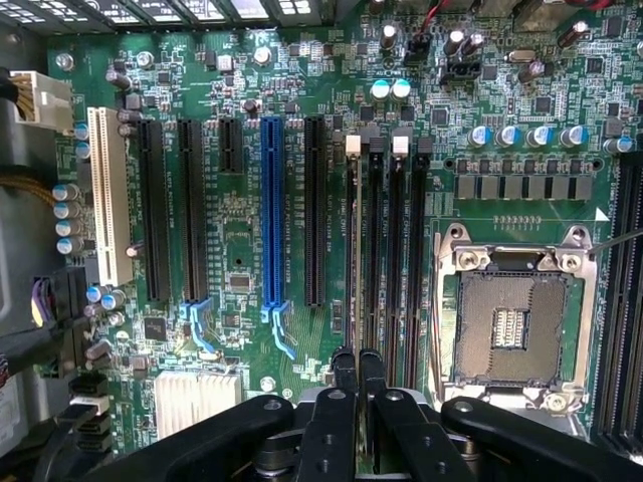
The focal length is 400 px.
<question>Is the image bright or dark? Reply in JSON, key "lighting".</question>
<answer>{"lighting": "bright"}</answer>
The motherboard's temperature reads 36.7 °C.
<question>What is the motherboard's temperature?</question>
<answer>36.7 °C</answer>
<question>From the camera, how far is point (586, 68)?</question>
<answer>174 millimetres</answer>
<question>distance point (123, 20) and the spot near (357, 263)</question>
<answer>156 millimetres</answer>
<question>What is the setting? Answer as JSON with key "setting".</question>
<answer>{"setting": "inside an open computer case"}</answer>
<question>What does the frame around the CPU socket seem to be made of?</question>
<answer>It seems to be made of metal.</answer>
